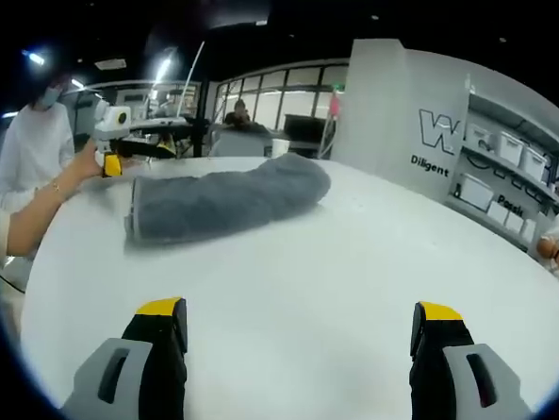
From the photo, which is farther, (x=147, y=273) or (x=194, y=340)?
(x=147, y=273)

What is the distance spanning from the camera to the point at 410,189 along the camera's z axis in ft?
7.04

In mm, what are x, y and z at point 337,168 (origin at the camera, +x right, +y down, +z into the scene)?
(264, -193, 882)

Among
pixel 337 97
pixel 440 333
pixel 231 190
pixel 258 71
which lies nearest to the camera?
pixel 440 333

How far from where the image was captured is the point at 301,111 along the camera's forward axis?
12.420 ft

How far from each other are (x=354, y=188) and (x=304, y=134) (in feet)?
10.53

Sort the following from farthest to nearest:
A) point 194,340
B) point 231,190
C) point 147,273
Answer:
point 231,190, point 147,273, point 194,340

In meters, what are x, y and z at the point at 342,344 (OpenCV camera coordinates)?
(0.047, 0.104, 0.123)

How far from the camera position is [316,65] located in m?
3.18

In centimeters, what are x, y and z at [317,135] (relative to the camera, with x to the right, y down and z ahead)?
(65.3, -132.2, 331.9)

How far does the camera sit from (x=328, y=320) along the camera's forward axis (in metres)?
0.15

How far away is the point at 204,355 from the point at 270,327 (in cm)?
5.6

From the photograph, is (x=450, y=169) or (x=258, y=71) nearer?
(x=450, y=169)

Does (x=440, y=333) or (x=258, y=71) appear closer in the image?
(x=440, y=333)

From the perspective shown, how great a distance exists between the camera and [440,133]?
1.69 meters

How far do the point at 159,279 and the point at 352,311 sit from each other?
0.18 meters

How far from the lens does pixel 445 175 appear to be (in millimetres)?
1744

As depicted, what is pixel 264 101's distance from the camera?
176.50 inches

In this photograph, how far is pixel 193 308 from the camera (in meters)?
0.14

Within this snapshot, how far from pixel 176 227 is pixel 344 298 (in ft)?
0.62

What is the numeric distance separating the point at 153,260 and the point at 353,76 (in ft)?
9.91

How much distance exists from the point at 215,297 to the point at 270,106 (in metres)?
4.96

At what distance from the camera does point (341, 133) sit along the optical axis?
254.1 centimetres
